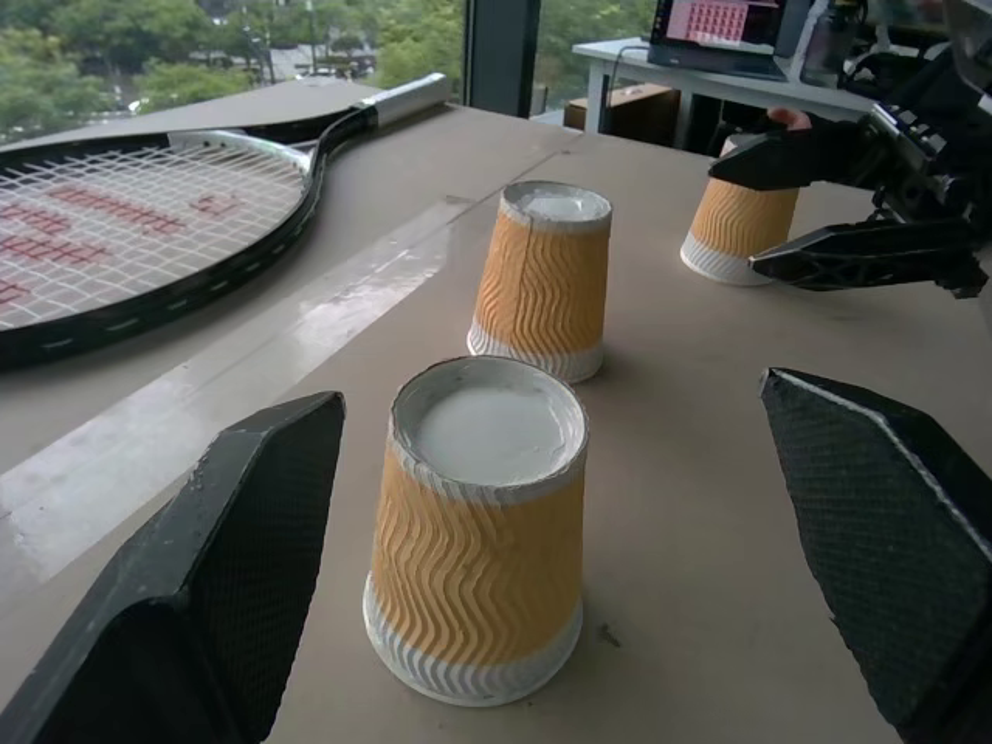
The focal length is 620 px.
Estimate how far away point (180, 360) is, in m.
0.298
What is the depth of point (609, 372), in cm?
31.8
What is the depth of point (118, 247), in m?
0.367
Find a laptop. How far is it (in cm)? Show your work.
Location: (724, 37)
Edges: (651, 41), (775, 41)
Size in the image = 775 - 651 = 124 px
Physical size ≈ 28.7 cm
Distance from the camera = focal length * physical size / size in the image = 620 * 28.7 / 124 = 143.5 cm
